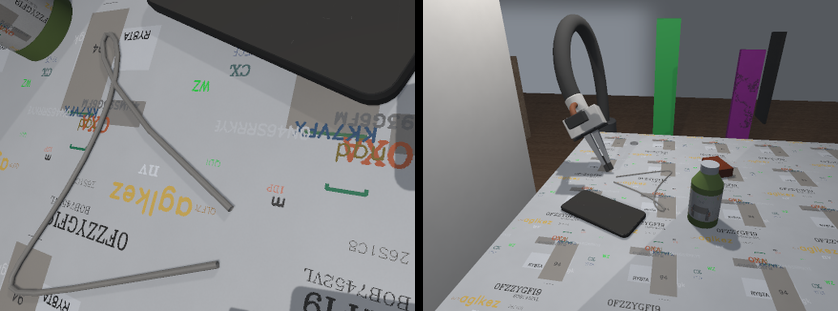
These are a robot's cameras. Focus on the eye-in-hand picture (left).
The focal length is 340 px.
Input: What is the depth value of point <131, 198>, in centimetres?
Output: 17.9 centimetres
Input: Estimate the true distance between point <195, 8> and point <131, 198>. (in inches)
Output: 4.1 inches
